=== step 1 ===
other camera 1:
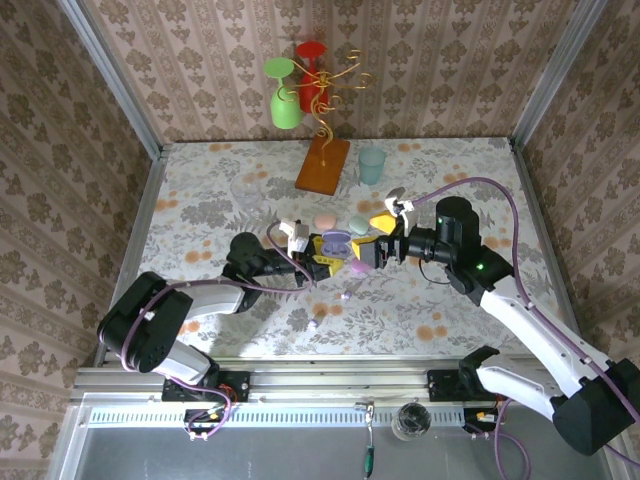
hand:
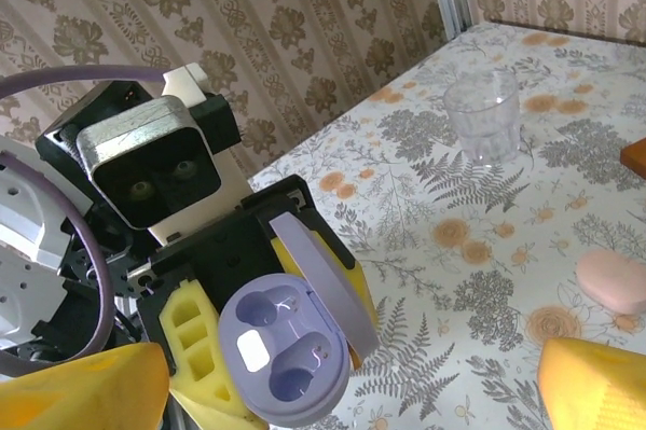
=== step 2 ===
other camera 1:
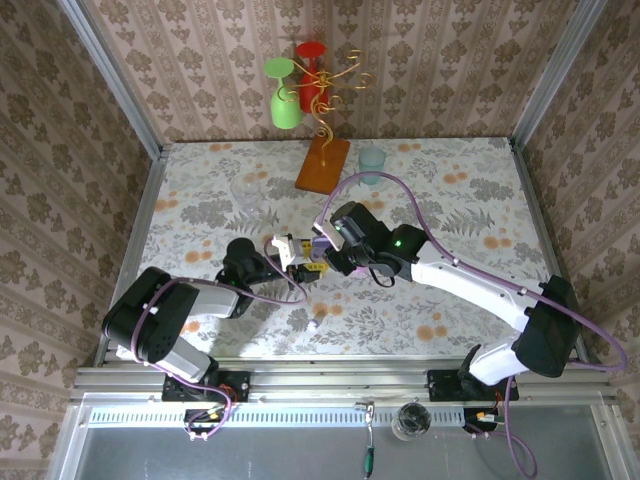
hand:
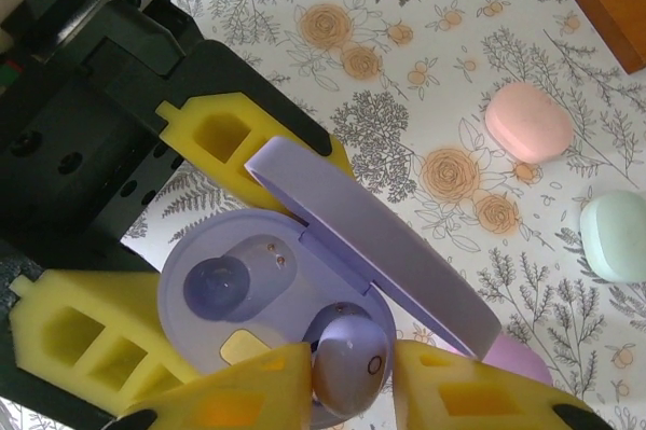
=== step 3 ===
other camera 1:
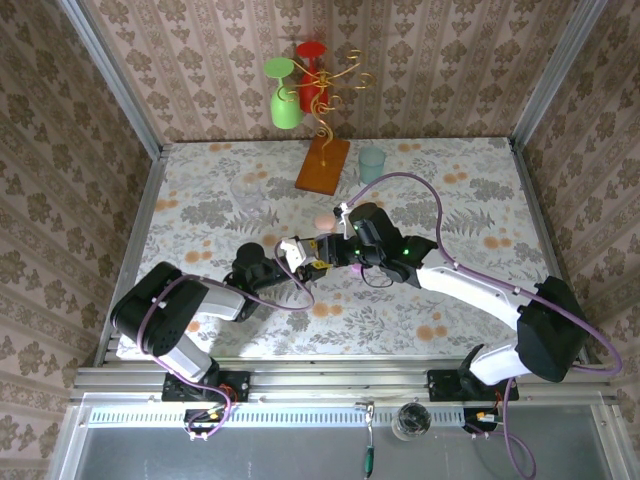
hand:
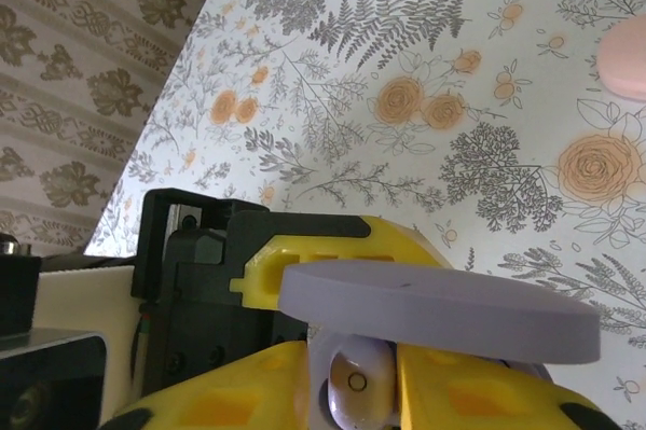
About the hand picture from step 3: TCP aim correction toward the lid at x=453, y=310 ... 14 mm to the right; 31 mm up
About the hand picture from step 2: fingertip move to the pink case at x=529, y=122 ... 121 mm to the right; 1 mm up; 204 mm forward
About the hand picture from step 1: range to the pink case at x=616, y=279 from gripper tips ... 322 mm
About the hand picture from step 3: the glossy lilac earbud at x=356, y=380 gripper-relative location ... 1 mm to the right; 3 mm down; 3 mm back
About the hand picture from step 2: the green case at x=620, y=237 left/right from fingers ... 170 mm to the right
